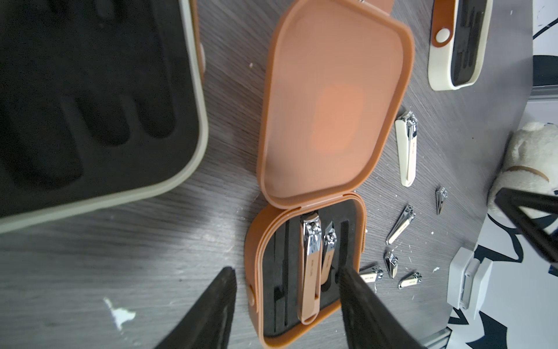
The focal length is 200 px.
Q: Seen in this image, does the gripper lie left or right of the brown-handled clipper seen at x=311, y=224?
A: left
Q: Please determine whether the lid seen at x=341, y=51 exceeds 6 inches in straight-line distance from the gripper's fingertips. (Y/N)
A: N.
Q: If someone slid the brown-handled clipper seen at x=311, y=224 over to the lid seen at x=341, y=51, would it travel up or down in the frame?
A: up
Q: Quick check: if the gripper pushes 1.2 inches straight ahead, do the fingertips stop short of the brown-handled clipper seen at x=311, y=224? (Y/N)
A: Y.
